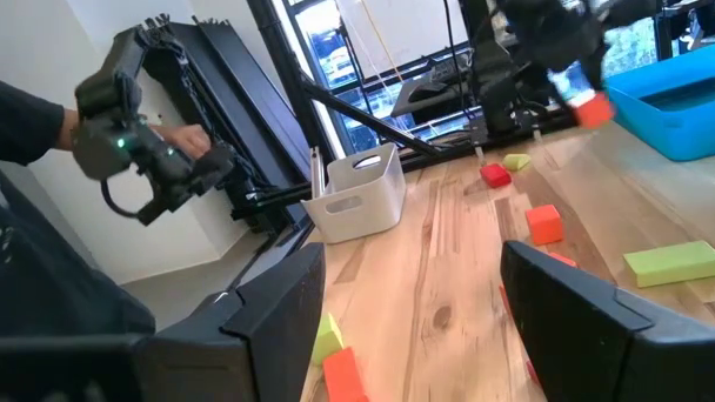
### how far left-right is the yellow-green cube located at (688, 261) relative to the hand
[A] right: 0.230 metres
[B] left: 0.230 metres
[A]

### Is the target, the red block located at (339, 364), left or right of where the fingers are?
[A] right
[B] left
[B]

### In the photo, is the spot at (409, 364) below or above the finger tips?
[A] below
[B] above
[A]

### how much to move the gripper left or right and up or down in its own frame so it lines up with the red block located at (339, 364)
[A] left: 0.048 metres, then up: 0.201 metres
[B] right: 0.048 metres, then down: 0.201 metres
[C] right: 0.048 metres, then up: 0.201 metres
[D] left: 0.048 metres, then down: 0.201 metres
[D]

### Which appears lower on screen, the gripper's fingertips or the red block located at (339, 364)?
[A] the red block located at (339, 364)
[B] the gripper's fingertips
[A]

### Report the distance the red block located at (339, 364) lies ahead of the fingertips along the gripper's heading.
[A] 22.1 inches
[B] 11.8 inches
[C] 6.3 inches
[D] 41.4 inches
[C]

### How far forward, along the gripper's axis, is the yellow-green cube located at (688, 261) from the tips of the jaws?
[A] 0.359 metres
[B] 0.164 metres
[B]

